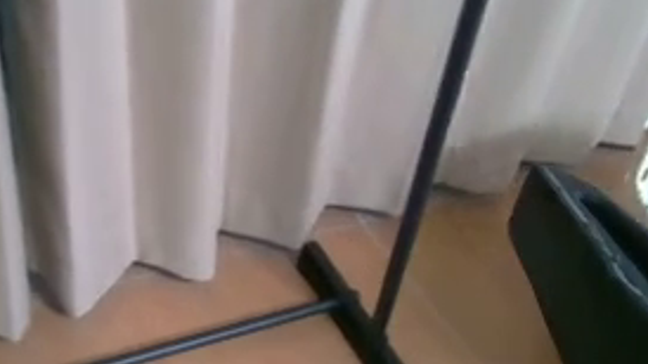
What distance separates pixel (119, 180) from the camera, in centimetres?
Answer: 98.2
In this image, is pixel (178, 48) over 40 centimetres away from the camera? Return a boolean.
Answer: True
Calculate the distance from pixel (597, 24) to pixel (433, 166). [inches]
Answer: 20.6
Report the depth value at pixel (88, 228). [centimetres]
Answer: 95.5
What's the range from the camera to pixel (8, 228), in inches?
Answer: 34.4
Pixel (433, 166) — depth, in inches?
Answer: 35.2
